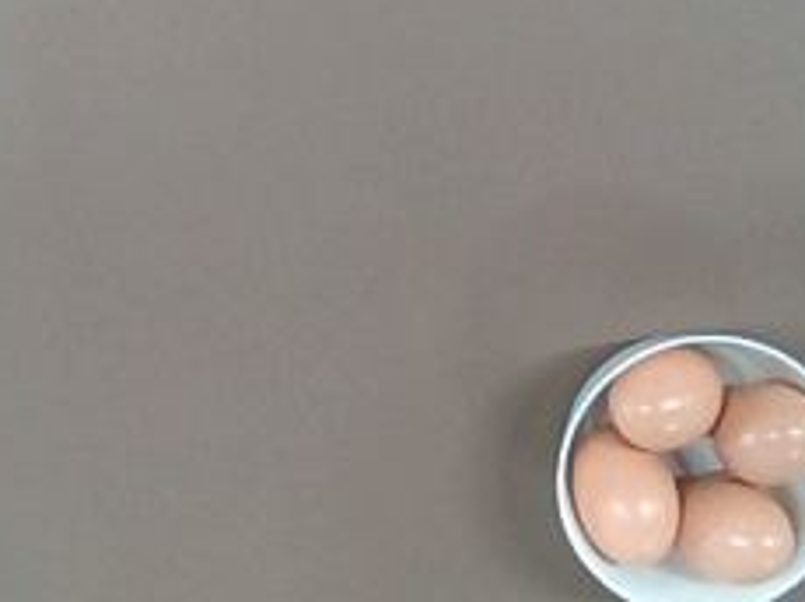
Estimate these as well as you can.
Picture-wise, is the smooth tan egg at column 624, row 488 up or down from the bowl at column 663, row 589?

Up.

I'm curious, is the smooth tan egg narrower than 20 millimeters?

No.

